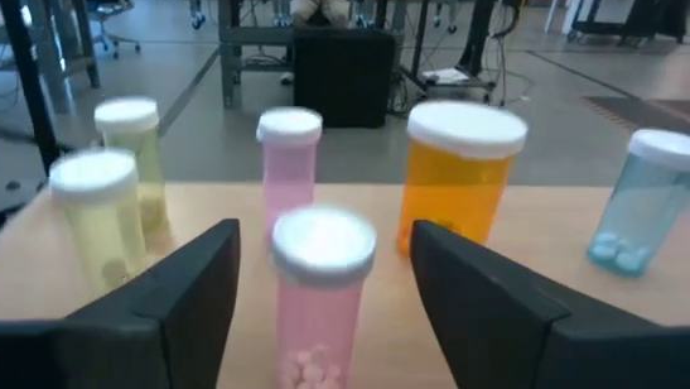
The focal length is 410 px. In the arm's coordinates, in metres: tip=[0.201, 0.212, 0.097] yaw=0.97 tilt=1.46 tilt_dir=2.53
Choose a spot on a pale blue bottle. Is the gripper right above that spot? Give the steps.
Pale blue bottle: at (642, 198)
Spot straight below the gripper: (327, 237)
Gap right in the image: about 0.139 m
Gap up in the image: about 0.057 m
Image right, in the arm's axes = (cos(yaw), sin(yaw)) = (cos(0.97), sin(0.97)) = (0.565, 0.825)
Image up, in the arm's axes = (-sin(yaw), cos(yaw)) = (-0.825, 0.565)
Move = gap right * image right + gap up * image up = 0.139 * (0.565, 0.825) + 0.057 * (-0.825, 0.565) = (0.032, 0.147) m
Target = tip + move = (0.201, 0.212) + (0.032, 0.147) = (0.233, 0.359) m
Length of the move = sqrt(0.032^2 + 0.147^2) = 0.150 m
Lined up (within 0.02 m)? 0.150 >= 0.02, so no
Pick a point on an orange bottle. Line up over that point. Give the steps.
Orange bottle: at (459, 181)
Spot straight below the gripper: (327, 237)
Gap right in the image: about 0.058 m
Gap up in the image: about 0.053 m
Image right, in the arm's axes = (cos(yaw), sin(yaw)) = (cos(0.97), sin(0.97)) = (0.565, 0.825)
Image up, in the arm's axes = (-sin(yaw), cos(yaw)) = (-0.825, 0.565)
Move = gap right * image right + gap up * image up = 0.058 * (0.565, 0.825) + 0.053 * (-0.825, 0.565) = (-0.011, 0.078) m
Target = tip + move = (0.201, 0.212) + (-0.011, 0.078) = (0.190, 0.290) m
Length of the move = sqrt((-0.011)^2 + 0.078^2) = 0.079 m
Already lined up (within 0.02 m)? 0.079 >= 0.02, so no
